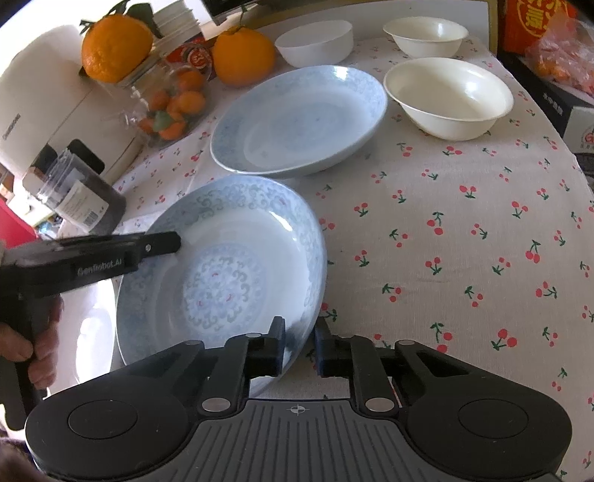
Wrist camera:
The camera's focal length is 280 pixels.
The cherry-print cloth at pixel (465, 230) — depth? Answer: The camera is 16.9 centimeters from the cherry-print cloth at pixel (465, 230).
